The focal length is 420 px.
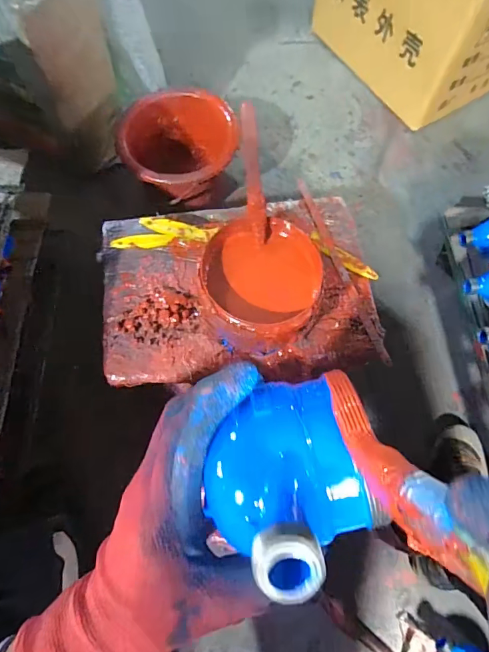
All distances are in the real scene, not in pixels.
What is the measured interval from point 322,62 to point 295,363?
0.830m

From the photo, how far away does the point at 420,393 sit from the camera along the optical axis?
749 mm

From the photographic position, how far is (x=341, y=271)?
613mm

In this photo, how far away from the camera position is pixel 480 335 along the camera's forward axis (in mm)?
608

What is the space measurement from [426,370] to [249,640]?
0.513 meters

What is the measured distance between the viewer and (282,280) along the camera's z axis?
507mm

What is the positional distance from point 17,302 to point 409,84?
88.3 cm

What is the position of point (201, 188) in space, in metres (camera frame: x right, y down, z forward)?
(-0.076, -0.243, 0.744)

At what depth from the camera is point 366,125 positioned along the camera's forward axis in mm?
965

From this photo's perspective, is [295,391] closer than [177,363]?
Yes

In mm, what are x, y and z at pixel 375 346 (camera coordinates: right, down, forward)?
(179, 28, 574)

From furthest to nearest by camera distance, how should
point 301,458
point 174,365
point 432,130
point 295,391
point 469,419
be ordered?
point 432,130 → point 469,419 → point 174,365 → point 295,391 → point 301,458

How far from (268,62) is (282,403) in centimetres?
106.3

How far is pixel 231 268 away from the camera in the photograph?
0.511 metres

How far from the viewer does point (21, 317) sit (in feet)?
2.361

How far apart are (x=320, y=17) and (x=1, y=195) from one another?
0.842m

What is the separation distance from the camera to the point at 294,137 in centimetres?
95.1

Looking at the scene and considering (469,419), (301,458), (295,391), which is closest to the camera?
(301,458)

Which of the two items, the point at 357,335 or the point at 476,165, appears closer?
the point at 357,335

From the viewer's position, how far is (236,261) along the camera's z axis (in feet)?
1.682

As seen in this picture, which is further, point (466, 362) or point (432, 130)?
point (432, 130)

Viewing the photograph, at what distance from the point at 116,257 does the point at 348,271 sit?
1.140 feet

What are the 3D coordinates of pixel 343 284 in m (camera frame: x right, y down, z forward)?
(0.143, -0.060, 0.608)
